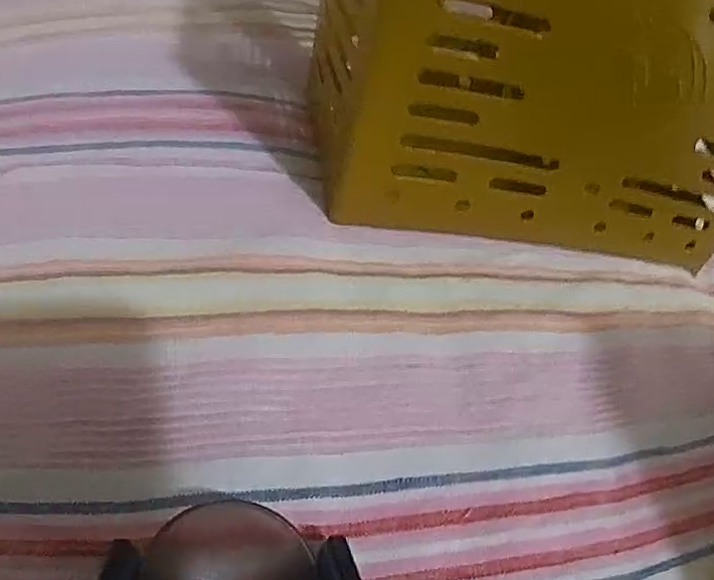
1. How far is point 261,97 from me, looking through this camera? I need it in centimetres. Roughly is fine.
~21cm.
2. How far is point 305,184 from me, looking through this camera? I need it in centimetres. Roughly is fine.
~19cm.
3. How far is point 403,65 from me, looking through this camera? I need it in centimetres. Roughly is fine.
~15cm.
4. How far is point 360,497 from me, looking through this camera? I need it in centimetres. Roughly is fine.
~13cm.
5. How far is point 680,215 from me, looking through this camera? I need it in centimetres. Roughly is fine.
~20cm.
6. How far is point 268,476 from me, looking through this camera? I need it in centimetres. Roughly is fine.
~13cm.
